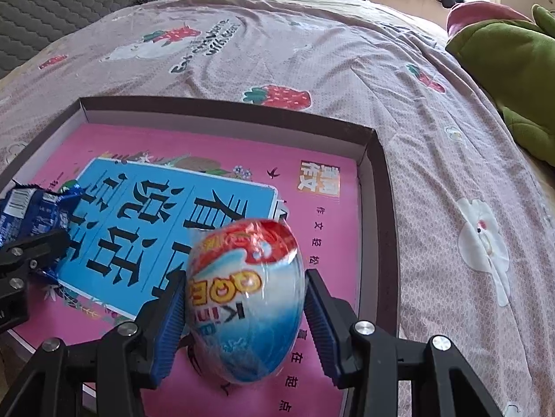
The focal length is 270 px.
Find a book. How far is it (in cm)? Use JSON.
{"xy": [328, 242], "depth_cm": 16.0}
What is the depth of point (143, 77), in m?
0.311
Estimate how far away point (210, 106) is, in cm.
22.0
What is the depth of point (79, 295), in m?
0.134
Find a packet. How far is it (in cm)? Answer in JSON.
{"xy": [30, 214], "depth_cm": 13.1}
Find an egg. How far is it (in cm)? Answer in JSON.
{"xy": [244, 295], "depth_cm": 8.8}
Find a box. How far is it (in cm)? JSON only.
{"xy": [227, 109], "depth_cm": 21.9}
